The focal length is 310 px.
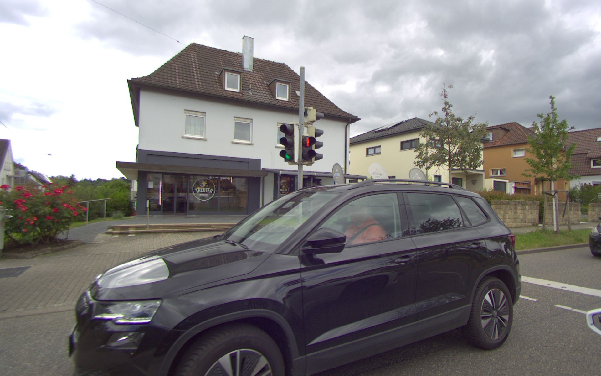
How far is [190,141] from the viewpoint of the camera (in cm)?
1653

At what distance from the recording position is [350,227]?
3075mm

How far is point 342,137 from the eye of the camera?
69.1 ft

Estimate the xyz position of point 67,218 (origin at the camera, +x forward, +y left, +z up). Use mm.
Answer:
(8326, 6369, -743)

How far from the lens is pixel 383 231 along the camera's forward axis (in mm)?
2776

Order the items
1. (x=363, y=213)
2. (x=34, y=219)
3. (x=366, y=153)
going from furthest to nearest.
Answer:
(x=366, y=153), (x=34, y=219), (x=363, y=213)

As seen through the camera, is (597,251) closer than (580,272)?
No

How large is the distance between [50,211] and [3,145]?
5978 centimetres

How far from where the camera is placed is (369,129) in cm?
3368

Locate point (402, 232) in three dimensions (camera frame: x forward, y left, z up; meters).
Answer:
(2.69, -0.87, -0.35)

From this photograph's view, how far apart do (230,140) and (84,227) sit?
862 cm

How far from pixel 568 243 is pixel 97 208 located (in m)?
18.6

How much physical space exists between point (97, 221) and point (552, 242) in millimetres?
16018

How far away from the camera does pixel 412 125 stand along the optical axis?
25.0 m

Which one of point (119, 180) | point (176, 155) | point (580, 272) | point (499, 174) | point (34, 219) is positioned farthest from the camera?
point (119, 180)

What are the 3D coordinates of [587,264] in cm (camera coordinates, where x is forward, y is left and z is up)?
(704, -649, -163)

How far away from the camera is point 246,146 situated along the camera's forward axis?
17.9m

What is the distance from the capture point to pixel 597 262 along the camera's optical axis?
719 cm

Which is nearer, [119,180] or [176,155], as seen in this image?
[176,155]

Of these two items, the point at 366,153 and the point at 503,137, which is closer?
the point at 366,153

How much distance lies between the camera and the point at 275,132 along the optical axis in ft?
61.7

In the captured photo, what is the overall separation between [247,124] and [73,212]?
11824 mm

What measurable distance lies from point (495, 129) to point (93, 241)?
38126mm
